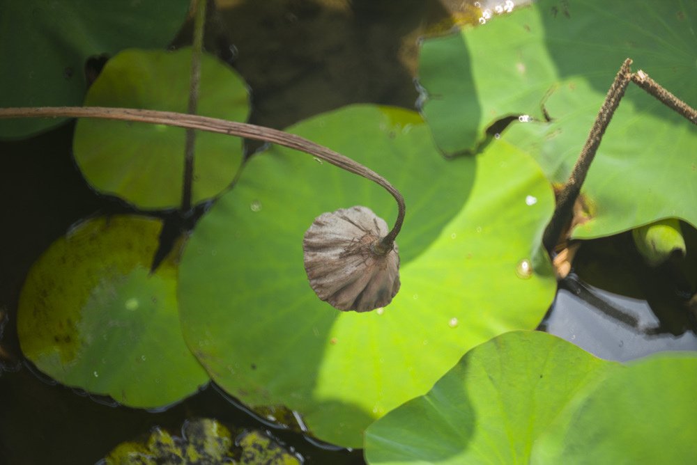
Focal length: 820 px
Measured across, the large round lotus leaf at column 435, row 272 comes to 39.0 centimetres.
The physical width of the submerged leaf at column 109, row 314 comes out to 19.8 centimetres.
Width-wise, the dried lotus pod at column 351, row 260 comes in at 9.0 centimetres.
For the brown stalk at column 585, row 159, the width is 1.3 centimetres.
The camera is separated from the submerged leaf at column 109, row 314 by 82.6 centimetres.
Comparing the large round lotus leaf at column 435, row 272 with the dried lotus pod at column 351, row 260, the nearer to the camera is the dried lotus pod.
